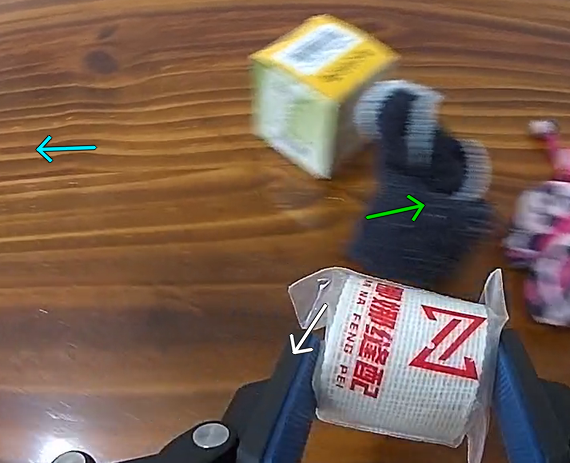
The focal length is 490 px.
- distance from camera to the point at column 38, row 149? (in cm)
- 24.3 centimeters
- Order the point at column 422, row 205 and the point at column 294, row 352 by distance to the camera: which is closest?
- the point at column 294, row 352
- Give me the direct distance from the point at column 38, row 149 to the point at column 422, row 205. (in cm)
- 20.3 centimeters
